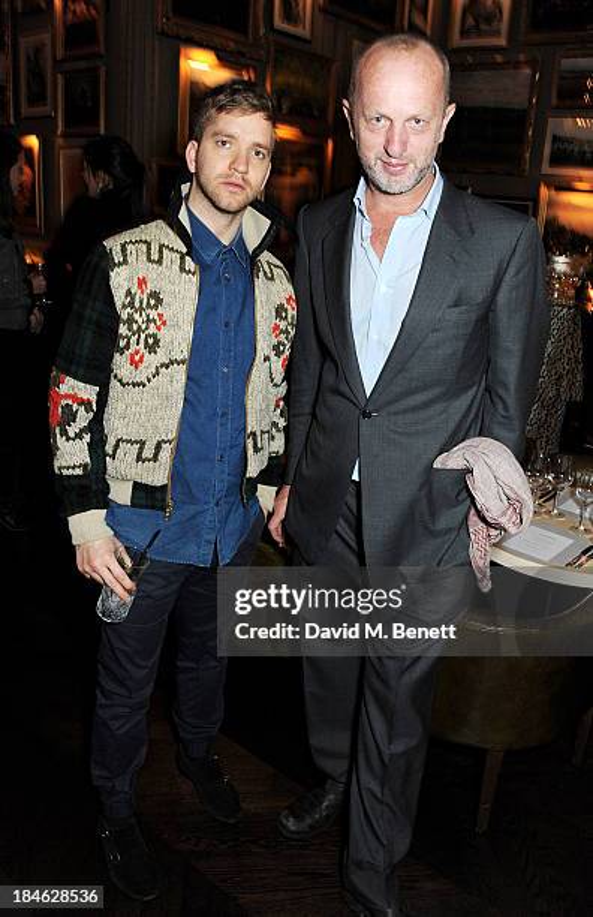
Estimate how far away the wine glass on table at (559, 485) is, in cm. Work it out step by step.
Endpoints: (556, 455), (556, 514)
Real size ~ 21.2 cm
Size in pixels = 514 - 455 = 59 px
Focal length ~ 800 px
Depth = focal length * real size / size in pixels = 800 * 21.2 / 59 = 287.5 cm
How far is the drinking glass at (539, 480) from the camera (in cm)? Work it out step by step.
Endpoints: (532, 442), (544, 507)
Real size ~ 24.2 cm
Size in pixels = sqrt((544 - 532)**2 + (507 - 442)**2) = 66 px
Depth = focal length * real size / size in pixels = 800 * 24.2 / 66 = 293.3 cm
